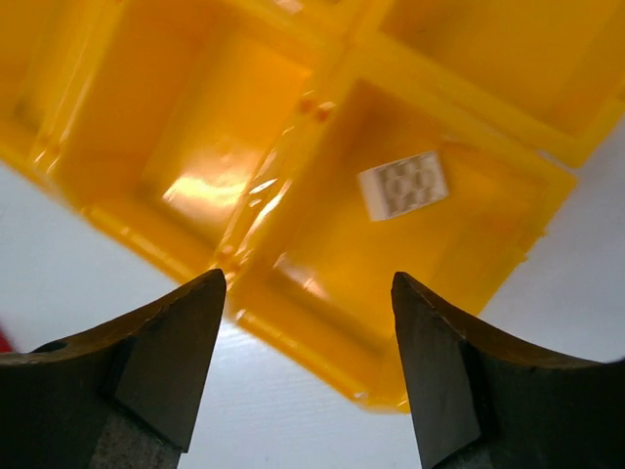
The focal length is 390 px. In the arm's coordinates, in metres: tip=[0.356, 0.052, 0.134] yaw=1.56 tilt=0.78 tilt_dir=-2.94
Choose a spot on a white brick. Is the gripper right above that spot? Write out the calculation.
White brick: pixel (403, 186)
Going straight down, the gripper lands at: (351, 240)
Error right in the image ~ 0.035 m
Error up in the image ~ 0.036 m
Image right, in the arm's axes = (cos(yaw), sin(yaw)) = (cos(1.56), sin(1.56)) = (0.011, 1.000)
Image up, in the arm's axes = (-sin(yaw), cos(yaw)) = (-1.000, 0.011)
Move = error right * image right + error up * image up = 0.035 * (0.011, 1.000) + 0.036 * (-1.000, 0.011) = (-0.036, 0.035) m
Target = tip + move = (0.356, 0.052) + (-0.036, 0.035) = (0.320, 0.087) m
Distance to move = sqrt((-0.036)**2 + 0.035**2) = 0.050 m
Lined up (within 0.02 m)? 0.050 >= 0.02, so no
